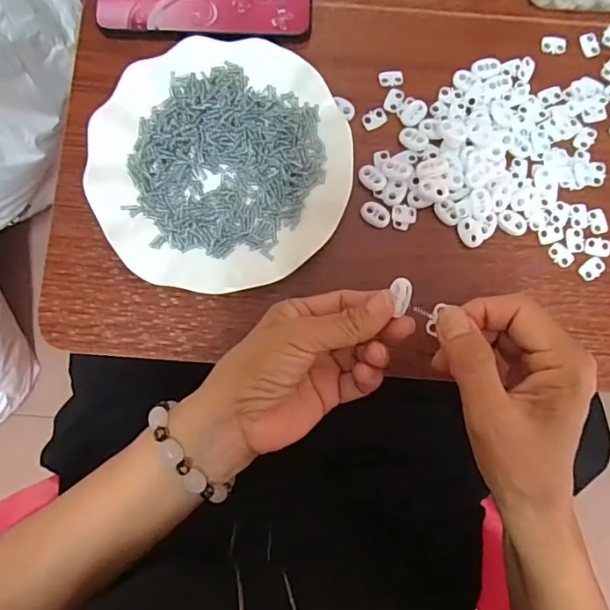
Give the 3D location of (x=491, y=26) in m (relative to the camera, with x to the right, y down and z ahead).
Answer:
(0.147, -0.218, 0.394)

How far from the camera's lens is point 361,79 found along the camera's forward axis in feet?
1.287

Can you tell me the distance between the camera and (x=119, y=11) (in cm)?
38.4

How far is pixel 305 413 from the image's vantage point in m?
0.300

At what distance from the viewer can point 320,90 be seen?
0.367 m

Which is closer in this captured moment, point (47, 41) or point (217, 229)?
point (217, 229)

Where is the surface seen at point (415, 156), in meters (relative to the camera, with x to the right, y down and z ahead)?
(0.083, -0.112, 0.379)

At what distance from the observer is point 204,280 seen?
1.146ft

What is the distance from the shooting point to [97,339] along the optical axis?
368 millimetres

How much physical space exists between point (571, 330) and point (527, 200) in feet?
0.333

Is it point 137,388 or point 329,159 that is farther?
point 137,388

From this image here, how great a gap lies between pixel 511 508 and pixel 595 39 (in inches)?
14.20

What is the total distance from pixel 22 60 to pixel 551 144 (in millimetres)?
605

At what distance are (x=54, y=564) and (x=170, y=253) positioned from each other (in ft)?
0.656

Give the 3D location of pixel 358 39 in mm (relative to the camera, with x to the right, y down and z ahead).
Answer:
(42, -210, 398)

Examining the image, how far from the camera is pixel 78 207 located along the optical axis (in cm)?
37.5

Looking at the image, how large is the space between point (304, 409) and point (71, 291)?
0.200 m

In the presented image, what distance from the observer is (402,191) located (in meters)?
0.374

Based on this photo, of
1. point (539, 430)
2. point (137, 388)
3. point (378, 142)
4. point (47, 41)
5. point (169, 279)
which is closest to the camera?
point (539, 430)

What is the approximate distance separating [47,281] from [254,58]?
0.225 m

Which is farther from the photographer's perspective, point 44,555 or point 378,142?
point 378,142

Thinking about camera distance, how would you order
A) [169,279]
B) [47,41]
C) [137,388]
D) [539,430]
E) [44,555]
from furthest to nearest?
[47,41], [137,388], [169,279], [44,555], [539,430]

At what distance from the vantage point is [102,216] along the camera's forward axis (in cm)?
35.3
